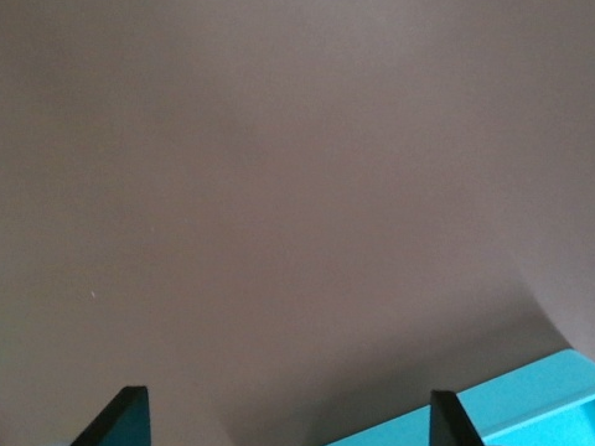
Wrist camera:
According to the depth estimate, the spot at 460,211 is 434 mm from the camera.
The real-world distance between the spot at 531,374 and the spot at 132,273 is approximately 395 mm.
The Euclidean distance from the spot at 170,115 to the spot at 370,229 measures 221 mm.
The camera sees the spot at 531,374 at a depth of 417 mm.
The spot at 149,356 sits 502 mm from the camera.
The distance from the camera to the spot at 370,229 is 450 mm.
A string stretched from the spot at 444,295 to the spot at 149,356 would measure 305 mm.
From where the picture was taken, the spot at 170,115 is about 470 mm away.
